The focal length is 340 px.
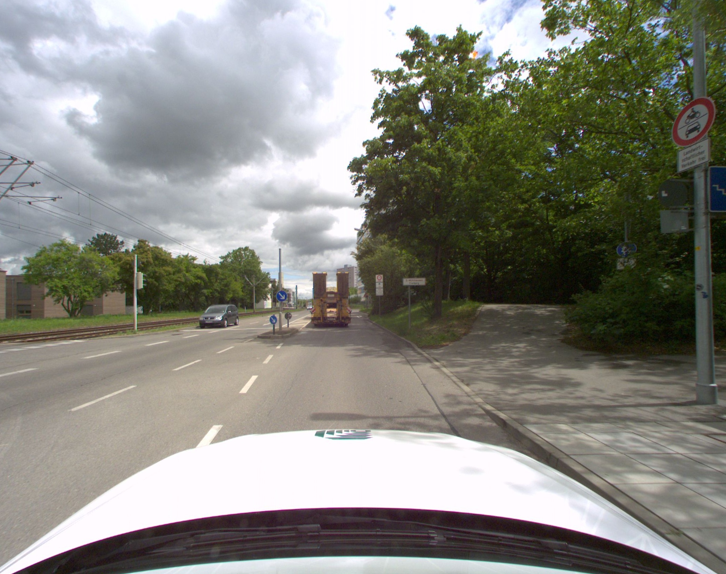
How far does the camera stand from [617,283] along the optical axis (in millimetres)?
8831

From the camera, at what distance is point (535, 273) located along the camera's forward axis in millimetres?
28221

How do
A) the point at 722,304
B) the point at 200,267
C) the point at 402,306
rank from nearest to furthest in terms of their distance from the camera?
the point at 722,304 < the point at 402,306 < the point at 200,267

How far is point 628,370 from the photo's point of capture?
7012 mm

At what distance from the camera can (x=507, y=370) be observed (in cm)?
747

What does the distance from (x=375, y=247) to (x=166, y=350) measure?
2635 centimetres

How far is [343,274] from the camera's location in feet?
69.9

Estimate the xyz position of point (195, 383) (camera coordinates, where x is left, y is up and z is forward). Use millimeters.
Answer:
(3195, -1810, 6223)

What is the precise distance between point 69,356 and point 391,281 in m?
26.4

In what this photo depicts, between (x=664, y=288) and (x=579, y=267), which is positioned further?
(x=579, y=267)

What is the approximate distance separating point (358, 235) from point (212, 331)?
33.4ft

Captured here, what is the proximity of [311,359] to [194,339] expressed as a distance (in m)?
8.28

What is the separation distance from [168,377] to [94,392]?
4.46ft

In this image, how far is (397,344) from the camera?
40.8ft

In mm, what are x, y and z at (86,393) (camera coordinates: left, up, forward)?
(4887, -1849, 5624)

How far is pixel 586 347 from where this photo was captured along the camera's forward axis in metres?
9.69

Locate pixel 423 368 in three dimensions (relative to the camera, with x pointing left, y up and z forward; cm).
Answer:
(-135, -184, 791)

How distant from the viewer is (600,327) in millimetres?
8938

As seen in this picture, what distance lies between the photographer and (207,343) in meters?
12.9

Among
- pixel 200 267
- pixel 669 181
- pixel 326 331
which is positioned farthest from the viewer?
pixel 200 267

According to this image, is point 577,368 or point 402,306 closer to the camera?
point 577,368

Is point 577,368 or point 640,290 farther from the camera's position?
point 640,290

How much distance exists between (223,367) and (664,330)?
36.0 ft
